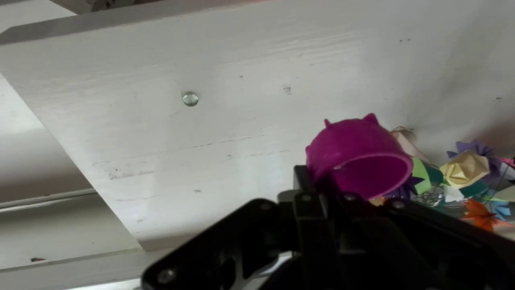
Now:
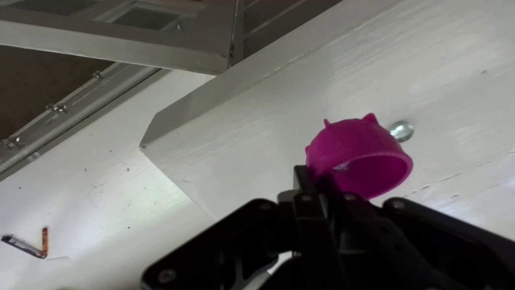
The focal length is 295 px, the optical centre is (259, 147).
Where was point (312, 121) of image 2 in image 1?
[129, 72]
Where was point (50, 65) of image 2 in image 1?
out of view
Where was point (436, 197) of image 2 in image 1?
[218, 154]
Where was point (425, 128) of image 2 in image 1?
[206, 102]
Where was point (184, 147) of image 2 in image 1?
[25, 60]
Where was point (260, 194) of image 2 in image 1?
[87, 115]
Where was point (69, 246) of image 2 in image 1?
out of view
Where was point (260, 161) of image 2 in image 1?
[88, 89]
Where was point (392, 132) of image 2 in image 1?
[185, 98]
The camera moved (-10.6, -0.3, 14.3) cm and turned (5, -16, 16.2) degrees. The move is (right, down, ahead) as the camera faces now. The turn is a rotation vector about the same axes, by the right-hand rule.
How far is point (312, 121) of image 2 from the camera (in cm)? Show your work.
In image 1: (129, 72)
Lens distortion: small
With the camera's turn undone = (129, 72) rotated by (-5, 16, -16.2) degrees = (208, 128)
Parallax in x = 208 - 312 = -104 px
Pixels from centre = 208 - 259 = -51 px
Depth = (focal length · move right - pixels from centre · move ahead) / parallax = (295 · (-10.6) - (-51) · 14.3) / (-104) = (-3127 - (-729.3)) / (-104) = -2397.7 / (-104) = 23.1 cm
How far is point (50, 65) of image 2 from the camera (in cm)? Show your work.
In image 1: out of view, so can't triangulate
Estimated depth ≈ 108.3 cm
